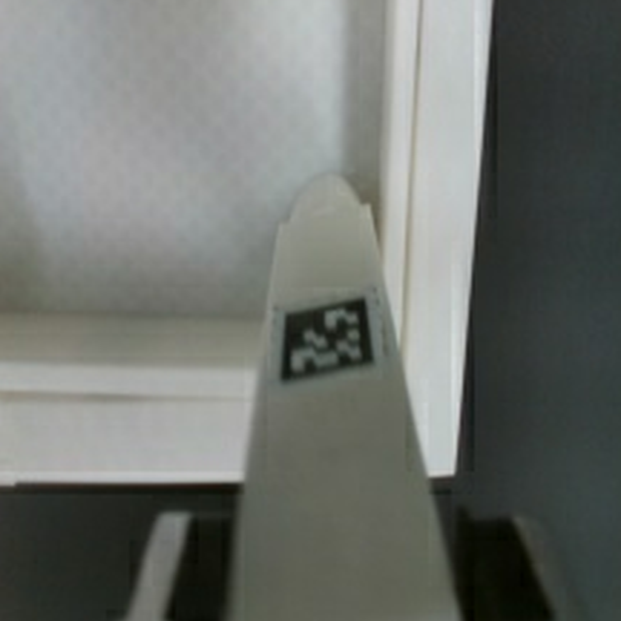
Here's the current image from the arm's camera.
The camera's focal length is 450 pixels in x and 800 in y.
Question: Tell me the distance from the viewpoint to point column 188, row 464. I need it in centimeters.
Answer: ~17.8 centimeters

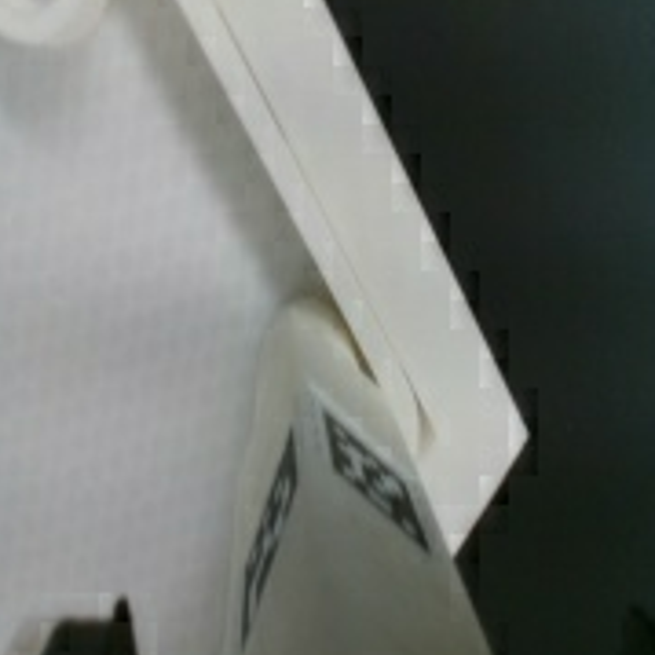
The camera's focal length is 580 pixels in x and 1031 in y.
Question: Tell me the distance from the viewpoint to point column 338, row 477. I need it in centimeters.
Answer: ~9.3 centimeters

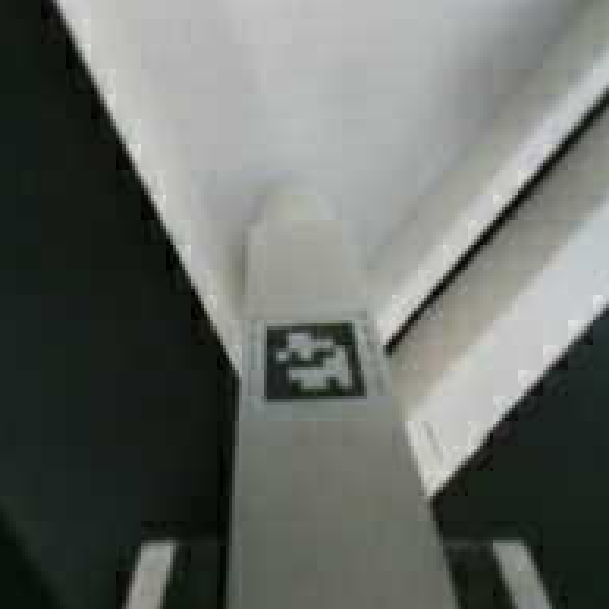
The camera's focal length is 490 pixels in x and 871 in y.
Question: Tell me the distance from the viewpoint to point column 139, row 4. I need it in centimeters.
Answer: ~16.6 centimeters

